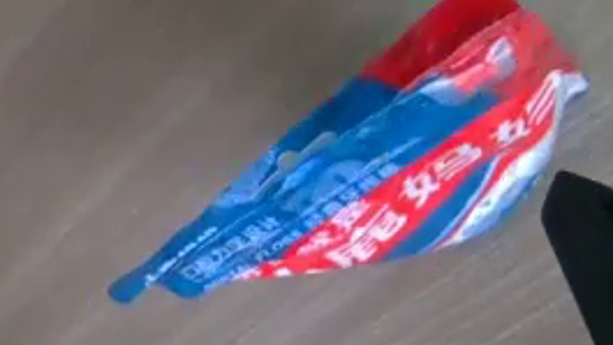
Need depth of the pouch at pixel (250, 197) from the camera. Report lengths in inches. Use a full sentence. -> The pouch at pixel (250, 197) appears at a camera distance of 9 inches.
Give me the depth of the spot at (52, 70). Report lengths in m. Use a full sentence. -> In camera coordinates, the spot at (52, 70) has a depth of 0.47 meters.
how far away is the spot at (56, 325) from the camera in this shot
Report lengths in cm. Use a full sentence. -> From where the picture was taken, the spot at (56, 325) is about 48 centimeters away.
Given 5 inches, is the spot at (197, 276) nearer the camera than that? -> no
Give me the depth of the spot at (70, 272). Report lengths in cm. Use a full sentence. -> The camera is separated from the spot at (70, 272) by 47 centimeters.
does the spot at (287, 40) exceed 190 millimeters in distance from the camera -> yes
